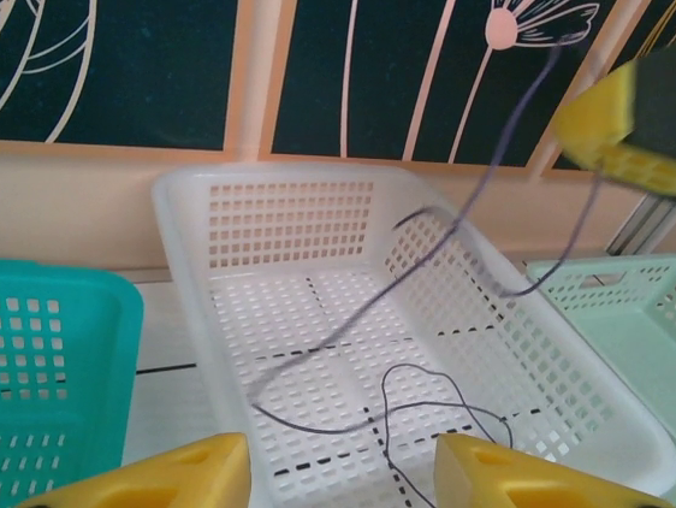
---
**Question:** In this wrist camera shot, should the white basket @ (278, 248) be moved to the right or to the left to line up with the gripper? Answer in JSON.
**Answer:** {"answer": "right"}

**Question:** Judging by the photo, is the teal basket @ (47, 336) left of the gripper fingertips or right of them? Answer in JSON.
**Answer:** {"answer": "left"}

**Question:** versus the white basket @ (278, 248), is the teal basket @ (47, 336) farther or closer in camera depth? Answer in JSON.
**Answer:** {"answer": "closer"}

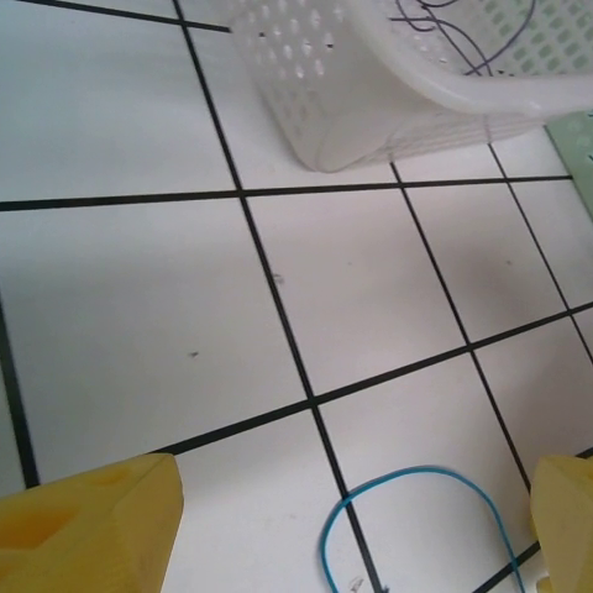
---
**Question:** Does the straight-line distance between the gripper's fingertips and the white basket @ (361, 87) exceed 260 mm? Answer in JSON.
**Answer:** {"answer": false}

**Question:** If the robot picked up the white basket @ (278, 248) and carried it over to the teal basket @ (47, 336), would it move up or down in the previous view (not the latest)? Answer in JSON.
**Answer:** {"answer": "down"}

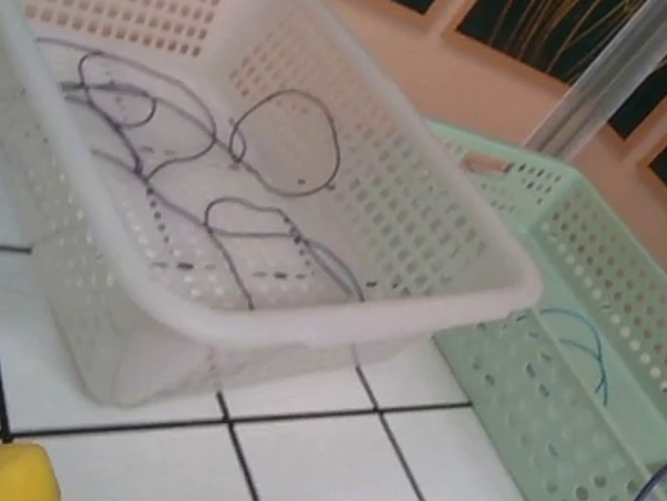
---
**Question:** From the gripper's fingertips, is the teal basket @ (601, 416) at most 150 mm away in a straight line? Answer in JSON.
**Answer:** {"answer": false}

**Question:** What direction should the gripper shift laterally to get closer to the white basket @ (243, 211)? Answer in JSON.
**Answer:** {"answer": "left"}

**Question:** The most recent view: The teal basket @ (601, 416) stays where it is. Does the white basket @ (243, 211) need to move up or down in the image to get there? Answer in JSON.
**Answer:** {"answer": "down"}

